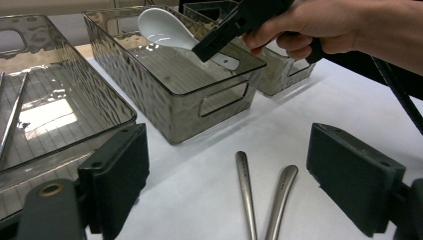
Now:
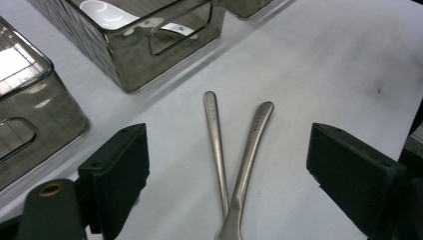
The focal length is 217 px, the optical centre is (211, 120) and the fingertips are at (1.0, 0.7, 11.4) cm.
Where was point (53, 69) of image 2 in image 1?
[135, 117]
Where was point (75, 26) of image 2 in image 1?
[143, 89]
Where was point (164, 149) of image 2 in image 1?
[200, 196]
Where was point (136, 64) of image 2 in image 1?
[186, 121]
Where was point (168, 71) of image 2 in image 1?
[206, 131]
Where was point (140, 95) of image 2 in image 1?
[182, 148]
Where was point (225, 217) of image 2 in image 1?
out of view
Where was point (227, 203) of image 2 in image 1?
out of view
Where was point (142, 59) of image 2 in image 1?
[191, 118]
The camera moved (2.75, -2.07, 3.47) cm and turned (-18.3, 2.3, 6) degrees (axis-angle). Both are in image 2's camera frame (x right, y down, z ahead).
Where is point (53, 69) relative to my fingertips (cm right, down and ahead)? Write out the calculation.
Match in image 1: (135, 117)
Lens distortion: small
Without the rotation = (135, 117) rotated by (18.3, -2.3, -6) degrees = (117, 54)
Disparity in x = 117 − 53 = 64 px
Pixels from centre = 117 − 211 = -94 px
Depth = (focal length × move right − pixels from centre × move ahead) / disparity = (217 × 2.75 − (-94) × 3.47) / 64 = (596.75 − (-326.18)) / 64 = 922.93 / 64 = 14.4 cm
Right of the camera = (x − centre x) × depth / focal length = (53 − 211) × 14.4 / 217 = -10.5 cm
Down from the camera = (y − centre y) × depth / focal length = (69 − 120) × 14.4 / 217 = -3.4 cm
From the fingertips = (right, down, depth) − fingertips = (-10.5, -3.4, 14.4) − (1.0, 0.7, 11.4) = (-11.5, -4.1, 3.0) cm
If I closed now, would that point be between the fingertips? no
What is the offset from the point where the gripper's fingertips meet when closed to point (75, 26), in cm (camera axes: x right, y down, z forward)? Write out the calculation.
Match in image 1: (143, 89)
Lens distortion: small
Without the rotation = (143, 89) rotated by (18.3, -2.3, -6) degrees = (119, 20)
Disparity in x = 119 − 75 = 44 px
Pixels from centre = 119 − 211 = -92 px
Depth = (focal length × move right − pixels from centre × move ahead) / disparity = (217 × 2.75 − (-92) × 3.47) / 44 = (596.75 − (-319.24)) / 44 = 915.99 / 44 = 20.8 cm
Right of the camera ≈ -13.2 cm
Down from the camera ≈ -9.1 cm
From the fingertips = (right, down, depth) − fingertips = (-13.2, -9.1, 20.8) − (1.0, 0.7, 11.4) = (-14.2, -9.8, 9.4) cm
If I closed now, would that point be between the fingertips? no
